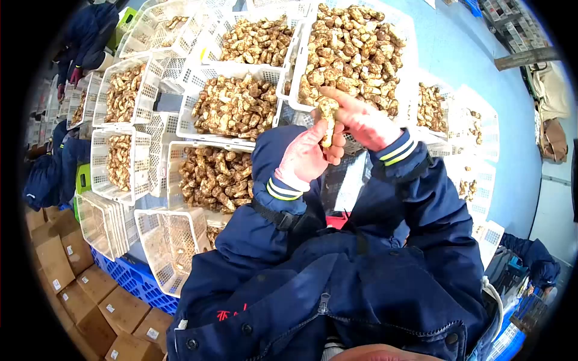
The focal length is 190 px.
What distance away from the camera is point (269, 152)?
402 mm

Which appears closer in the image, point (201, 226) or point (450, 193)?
point (450, 193)

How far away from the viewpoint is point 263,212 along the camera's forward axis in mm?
309

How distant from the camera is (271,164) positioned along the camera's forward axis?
39.5 cm

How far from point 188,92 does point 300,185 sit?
29.89 inches

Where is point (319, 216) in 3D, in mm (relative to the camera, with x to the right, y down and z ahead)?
(43, 93, 470)

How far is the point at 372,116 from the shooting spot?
0.270 metres

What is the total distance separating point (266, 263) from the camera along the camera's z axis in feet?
0.988

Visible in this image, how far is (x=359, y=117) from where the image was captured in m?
0.260

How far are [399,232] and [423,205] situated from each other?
215mm

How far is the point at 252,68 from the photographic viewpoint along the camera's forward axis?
0.684 meters

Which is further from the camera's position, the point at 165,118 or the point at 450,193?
the point at 165,118

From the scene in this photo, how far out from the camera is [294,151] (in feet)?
0.945

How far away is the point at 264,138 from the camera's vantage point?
418mm

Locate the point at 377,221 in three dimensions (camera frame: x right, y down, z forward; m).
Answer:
(0.221, 0.120, 0.507)

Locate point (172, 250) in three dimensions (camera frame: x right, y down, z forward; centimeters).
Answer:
(-65.3, 35.5, 71.4)

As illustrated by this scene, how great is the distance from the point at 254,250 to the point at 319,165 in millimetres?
189

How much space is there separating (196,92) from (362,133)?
850 millimetres

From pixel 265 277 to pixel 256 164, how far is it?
259 mm

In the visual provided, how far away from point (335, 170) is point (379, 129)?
65.7cm
